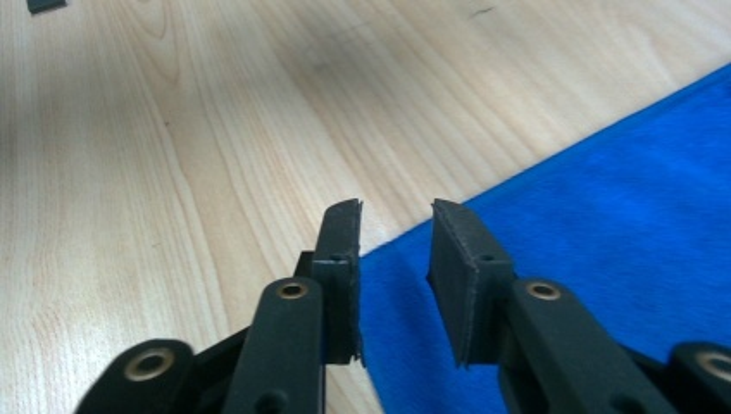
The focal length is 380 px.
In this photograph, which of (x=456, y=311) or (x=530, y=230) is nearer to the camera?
(x=456, y=311)

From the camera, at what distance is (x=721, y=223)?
146mm

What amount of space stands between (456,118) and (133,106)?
16.2cm

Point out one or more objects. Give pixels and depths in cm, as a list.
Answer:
- blue cloth [604, 242]: 14.4 cm

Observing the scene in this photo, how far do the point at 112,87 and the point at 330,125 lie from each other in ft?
0.40

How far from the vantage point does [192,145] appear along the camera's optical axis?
0.18m

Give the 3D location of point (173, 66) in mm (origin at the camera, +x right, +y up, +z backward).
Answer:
(-104, 76, -203)

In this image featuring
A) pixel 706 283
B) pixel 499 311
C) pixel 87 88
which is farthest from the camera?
pixel 87 88

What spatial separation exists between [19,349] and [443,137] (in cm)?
18.5

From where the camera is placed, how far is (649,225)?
0.15 metres

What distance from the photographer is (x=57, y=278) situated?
0.482 ft

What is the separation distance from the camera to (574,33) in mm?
203

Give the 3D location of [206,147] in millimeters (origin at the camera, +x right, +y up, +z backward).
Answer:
(-74, 28, -175)

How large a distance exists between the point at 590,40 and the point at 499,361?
7.79 inches

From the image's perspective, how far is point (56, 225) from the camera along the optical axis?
0.519 feet

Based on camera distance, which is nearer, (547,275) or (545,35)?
(547,275)

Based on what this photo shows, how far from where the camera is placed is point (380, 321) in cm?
13.4

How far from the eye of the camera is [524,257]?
0.14 metres
